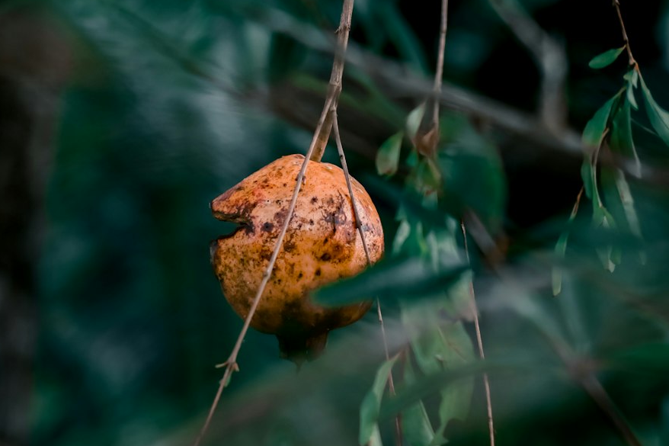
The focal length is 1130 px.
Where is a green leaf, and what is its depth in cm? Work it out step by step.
Position in the image: (392, 283)
Edge pixels: (312, 296), (469, 269)
Span in the image = √((469 - 312)² + (296 - 269)²) = 159 px
Real span ≈ 6.1 cm
Distance from the camera = focal length × real span / span in the image = 1130 × 6.1 / 159 = 43.4 cm
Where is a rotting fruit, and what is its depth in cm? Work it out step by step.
Position in the image: (300, 249)
Edge pixels: (286, 354), (300, 155)
Span in the image = √((300 - 286)² + (354 - 155)²) = 199 px
Real span ≈ 8.6 cm
Distance from the camera = focal length × real span / span in the image = 1130 × 8.6 / 199 = 48.8 cm
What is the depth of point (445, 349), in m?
0.512
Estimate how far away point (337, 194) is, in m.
0.495
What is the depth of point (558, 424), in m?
0.613
